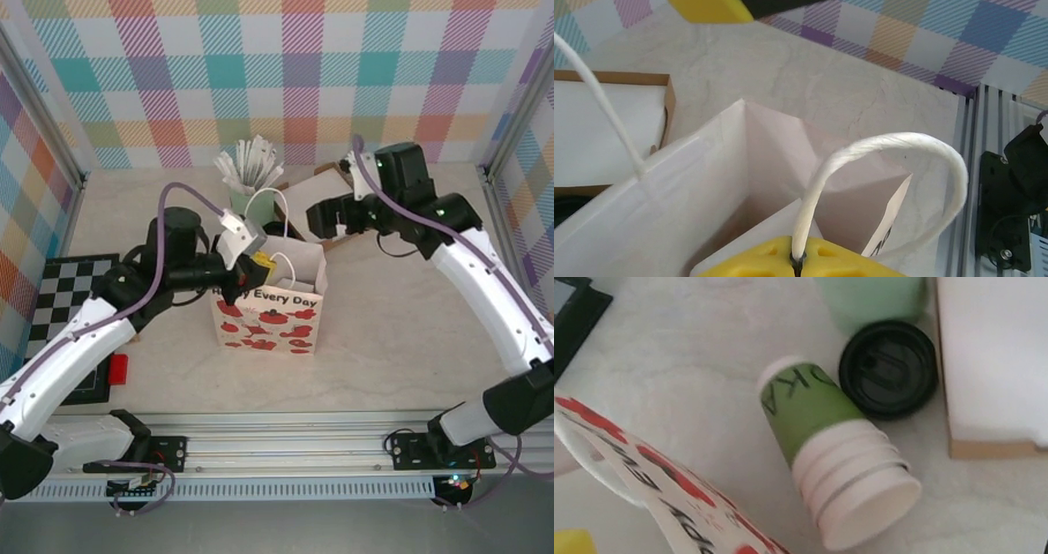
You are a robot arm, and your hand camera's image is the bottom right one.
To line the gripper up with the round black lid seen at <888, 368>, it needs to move 6.4 centimetres right.
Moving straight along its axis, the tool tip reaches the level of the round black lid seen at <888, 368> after 31.8 centimetres.
